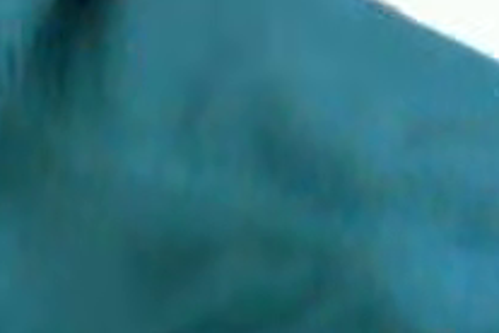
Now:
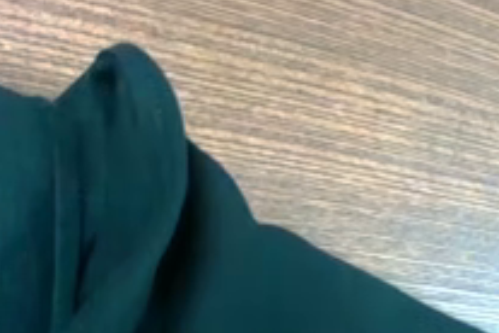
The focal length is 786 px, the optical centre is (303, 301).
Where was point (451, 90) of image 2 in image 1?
out of view
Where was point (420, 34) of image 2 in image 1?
out of view
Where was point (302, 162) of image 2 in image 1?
out of view
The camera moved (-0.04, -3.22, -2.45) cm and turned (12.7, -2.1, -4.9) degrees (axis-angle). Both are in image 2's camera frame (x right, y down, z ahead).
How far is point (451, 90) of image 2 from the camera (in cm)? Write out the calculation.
Same point in image 1: out of view, so can't triangulate
Depth by eye ≈ 28.9 cm
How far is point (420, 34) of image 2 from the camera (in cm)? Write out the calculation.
Same point in image 1: out of view, so can't triangulate
Depth by eye ≈ 28.5 cm
